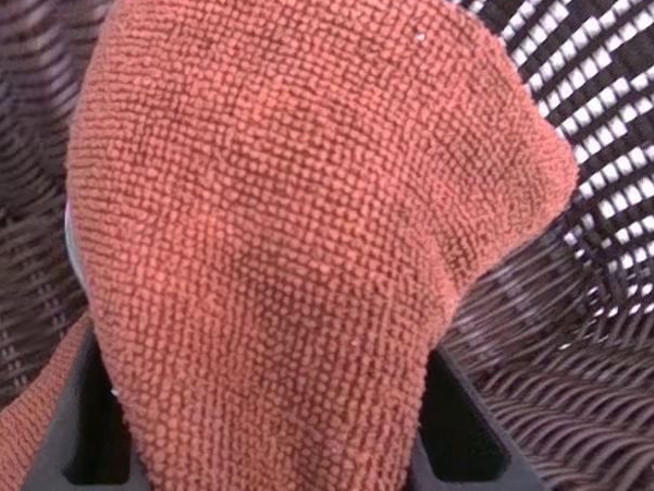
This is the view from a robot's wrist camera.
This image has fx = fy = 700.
Prompt: I'd like the distance from the camera to the cloth at [279, 257]. No need to be exact.
Response: Roughly 0.08 m from the viewpoint.

Prompt: Camera-to-surface at [173, 20] range? No need to be exact.
Response: 0.08 m, roughly.

Prompt: Depth to the surface at [629, 195], please. No need to be exact.
Response: I'd estimate 0.26 m.

